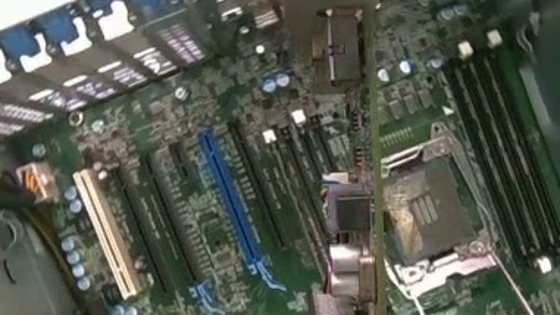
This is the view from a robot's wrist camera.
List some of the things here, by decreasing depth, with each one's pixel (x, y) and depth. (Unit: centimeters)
- black memory module slot: [475, 130]; 37.8 cm
- blue expansion slot: [238, 217]; 37.2 cm
- black memory module slot: [174, 225]; 37.0 cm
- black memory module slot: [124, 180]; 37.0 cm
- black memory module slot: [235, 131]; 36.8 cm

